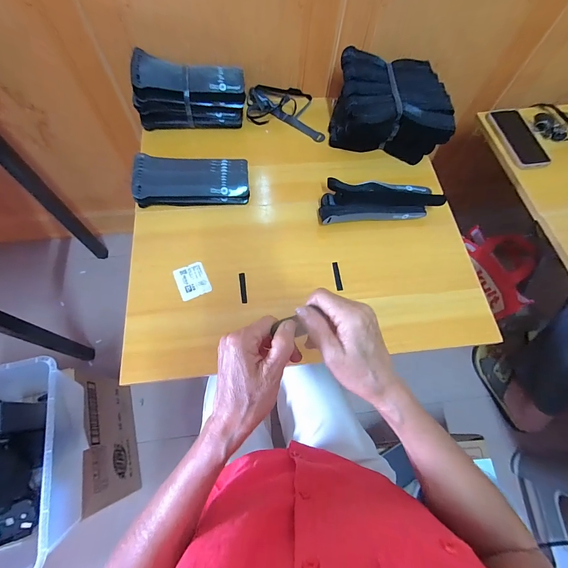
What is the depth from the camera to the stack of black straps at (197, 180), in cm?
55.8
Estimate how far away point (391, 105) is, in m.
0.555
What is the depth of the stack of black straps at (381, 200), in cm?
56.6
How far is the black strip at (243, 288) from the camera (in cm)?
50.3
